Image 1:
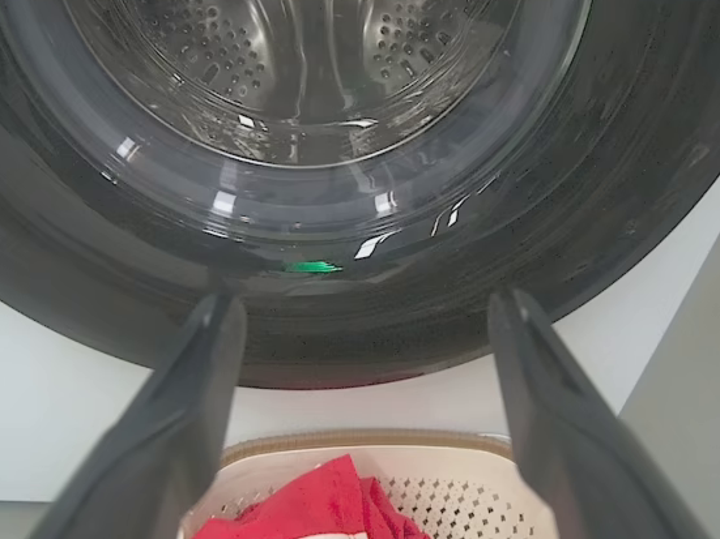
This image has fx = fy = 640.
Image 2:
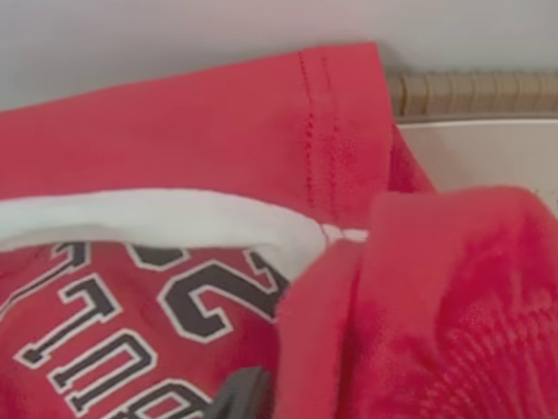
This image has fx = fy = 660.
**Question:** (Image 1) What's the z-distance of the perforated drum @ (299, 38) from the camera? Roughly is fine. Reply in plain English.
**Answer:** Roughly 0.40 metres.

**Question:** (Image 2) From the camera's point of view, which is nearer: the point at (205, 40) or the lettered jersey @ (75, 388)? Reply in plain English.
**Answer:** Going with the lettered jersey @ (75, 388).

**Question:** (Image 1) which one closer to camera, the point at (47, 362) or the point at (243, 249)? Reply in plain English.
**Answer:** The point at (243, 249), by the look of it.

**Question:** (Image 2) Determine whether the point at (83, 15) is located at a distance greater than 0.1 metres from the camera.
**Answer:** yes

